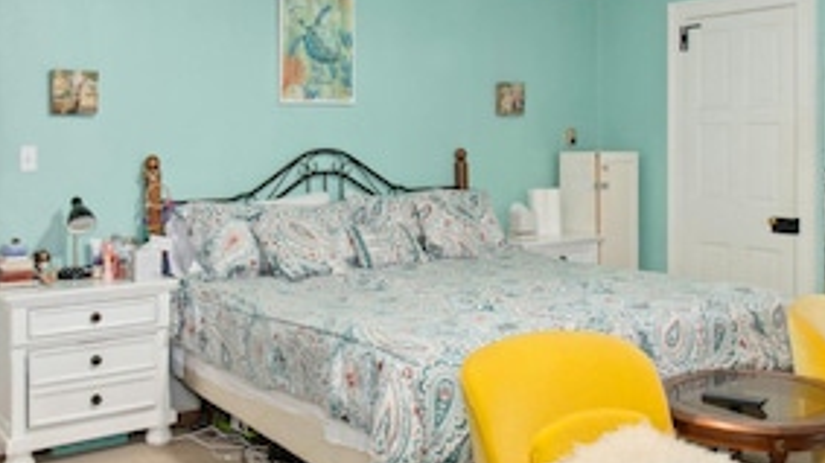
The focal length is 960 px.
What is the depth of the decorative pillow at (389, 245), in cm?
508.4
